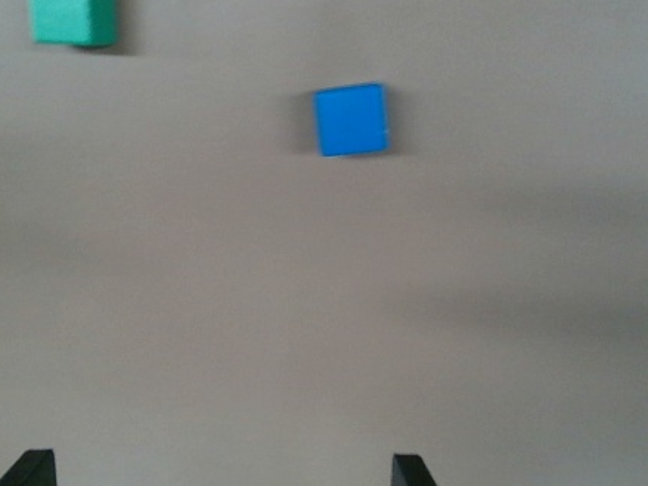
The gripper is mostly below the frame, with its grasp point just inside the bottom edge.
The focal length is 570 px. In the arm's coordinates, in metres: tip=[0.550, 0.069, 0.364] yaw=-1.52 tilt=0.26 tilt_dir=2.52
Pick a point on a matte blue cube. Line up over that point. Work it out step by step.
Matte blue cube: pixel (350, 113)
Going straight down, the gripper lands at: (318, 198)
Offset right in the picture ≈ 0.027 m
Offset up in the picture ≈ 0.076 m
Picture right, in the arm's axes = (cos(yaw), sin(yaw)) = (cos(-1.52), sin(-1.52)) = (0.051, -0.999)
Picture up, in the arm's axes = (-sin(yaw), cos(yaw)) = (0.999, 0.051)
Move = offset right × picture right + offset up × picture up = 0.027 × (0.051, -0.999) + 0.076 × (0.999, 0.051) = (0.077, -0.023) m
Target = tip + move = (0.550, 0.069) + (0.077, -0.023) = (0.627, 0.046) m
Distance to move = √(0.077² + (-0.023)²) = 0.080 m
Lined up to begin with (within 0.02 m)? 0.080 ≥ 0.02, so no
